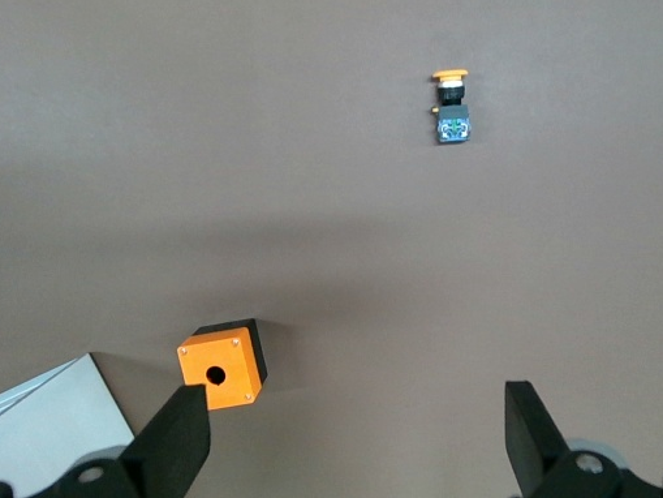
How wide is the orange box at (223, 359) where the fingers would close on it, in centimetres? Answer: 8.8 centimetres
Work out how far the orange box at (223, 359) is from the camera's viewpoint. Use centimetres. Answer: 54.7 centimetres
